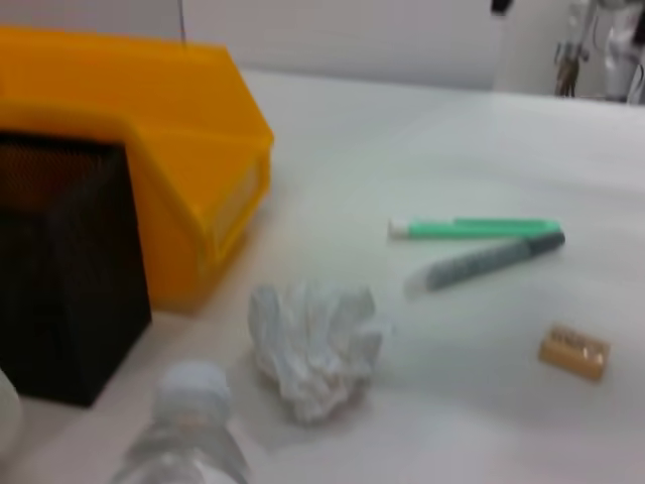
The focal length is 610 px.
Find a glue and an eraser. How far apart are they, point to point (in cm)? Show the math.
Glue: at (489, 259), depth ≈ 41.1 cm
Eraser: at (573, 351), depth ≈ 33.4 cm
Offset across the image ≈ 5.3 cm
Depth offset = 41.1 - 33.4 = 7.7 cm
Straight-line distance = √(offset across the image² + depth offset²) = √(5.3² + 7.7²) = 9.3 cm
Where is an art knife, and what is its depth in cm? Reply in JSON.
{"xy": [474, 228], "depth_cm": 45.0}
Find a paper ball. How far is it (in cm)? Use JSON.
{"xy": [314, 342], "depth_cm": 29.7}
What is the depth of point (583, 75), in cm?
230.9
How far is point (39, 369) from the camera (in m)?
0.294
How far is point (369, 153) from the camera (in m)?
0.585
